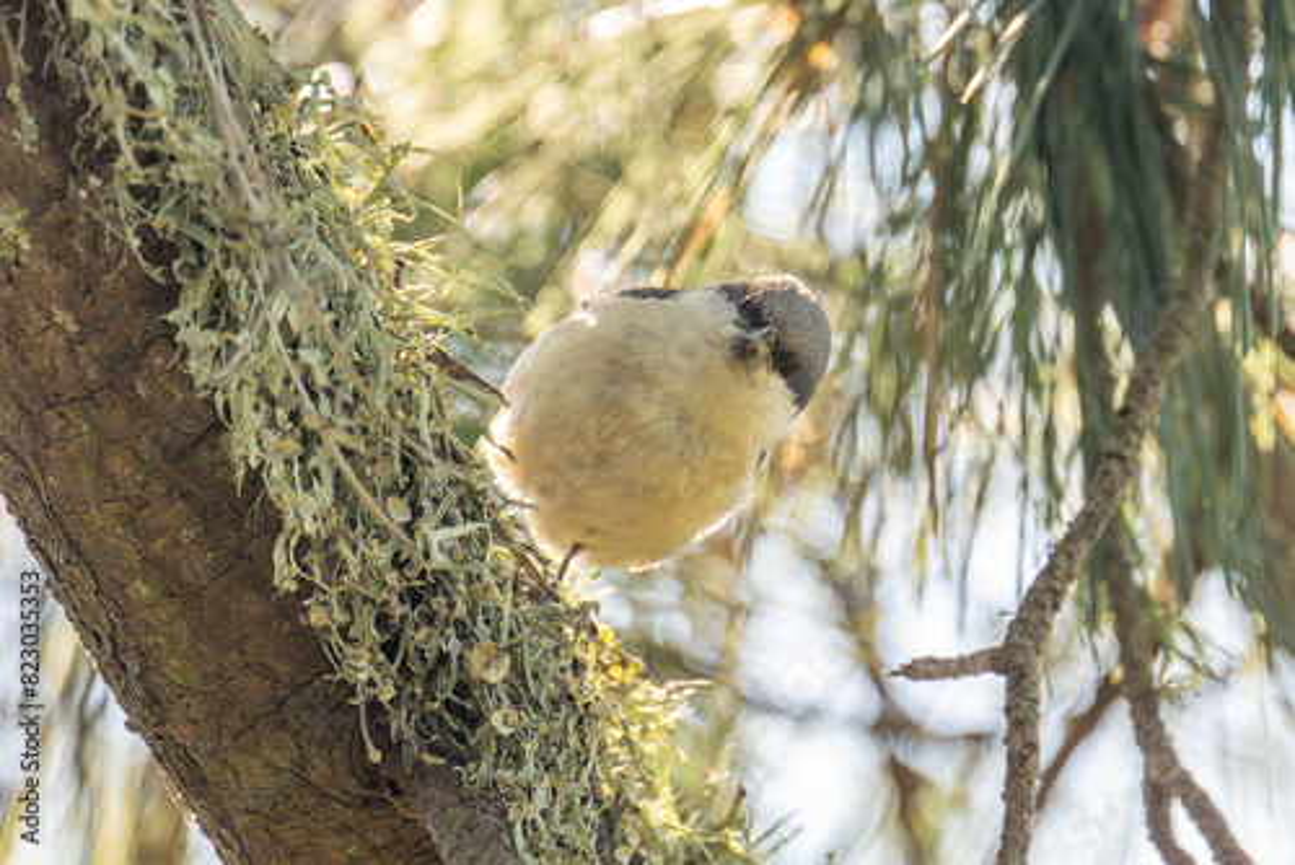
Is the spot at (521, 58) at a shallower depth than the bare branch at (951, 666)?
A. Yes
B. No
B. No

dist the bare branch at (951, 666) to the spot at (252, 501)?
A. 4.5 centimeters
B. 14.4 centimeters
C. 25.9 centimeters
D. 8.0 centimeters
B. 14.4 centimeters

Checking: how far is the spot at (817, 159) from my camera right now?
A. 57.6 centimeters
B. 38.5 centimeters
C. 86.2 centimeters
A. 57.6 centimeters

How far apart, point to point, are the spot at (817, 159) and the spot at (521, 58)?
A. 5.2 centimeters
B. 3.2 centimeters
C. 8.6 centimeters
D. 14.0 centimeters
C. 8.6 centimeters

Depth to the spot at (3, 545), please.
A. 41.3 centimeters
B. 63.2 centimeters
B. 63.2 centimeters

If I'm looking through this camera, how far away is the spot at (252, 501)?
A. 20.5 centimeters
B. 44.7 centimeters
B. 44.7 centimeters

